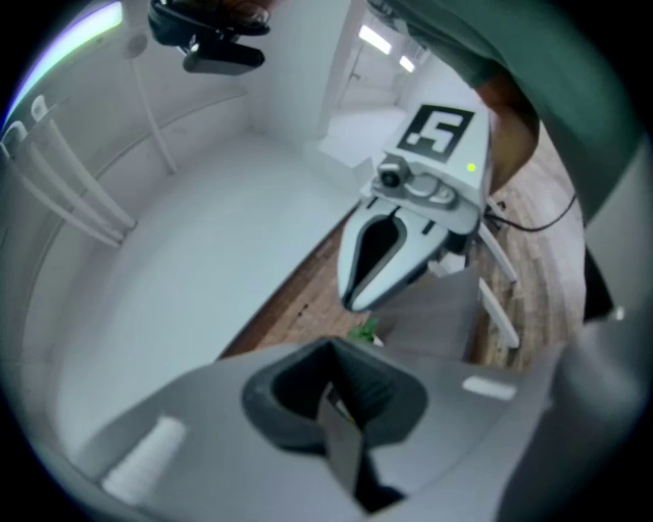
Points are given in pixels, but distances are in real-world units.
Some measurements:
the spot at [279, 147] to the spot at [254, 297] dist:
148 centimeters
deeper object, the spot at [221, 144] vs the spot at [280, 273]:
the spot at [221, 144]
the spot at [254, 297] distance to camera:
81 centimeters
the spot at [378, 143] z distance from camera:
189 centimeters
